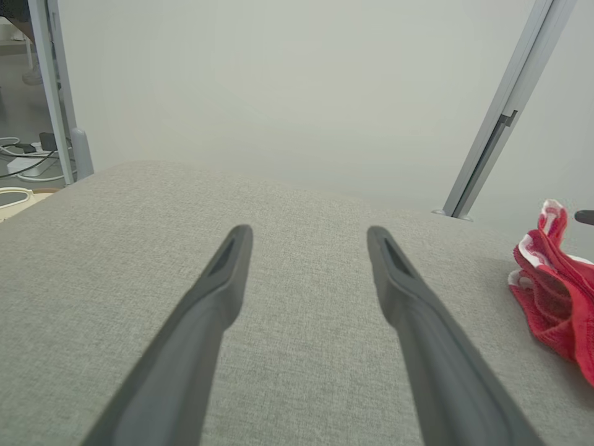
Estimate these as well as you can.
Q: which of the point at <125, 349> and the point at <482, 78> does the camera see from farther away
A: the point at <482, 78>
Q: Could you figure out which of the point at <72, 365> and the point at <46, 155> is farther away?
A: the point at <46, 155>
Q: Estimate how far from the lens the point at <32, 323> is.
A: 218 mm
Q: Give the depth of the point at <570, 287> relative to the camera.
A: 214 mm
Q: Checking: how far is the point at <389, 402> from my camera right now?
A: 194 mm
